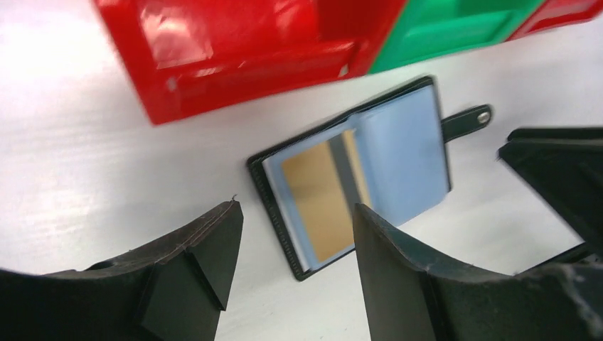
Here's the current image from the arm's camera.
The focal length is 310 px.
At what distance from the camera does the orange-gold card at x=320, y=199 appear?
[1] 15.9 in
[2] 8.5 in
2
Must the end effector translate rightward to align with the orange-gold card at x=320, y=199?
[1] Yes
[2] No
1
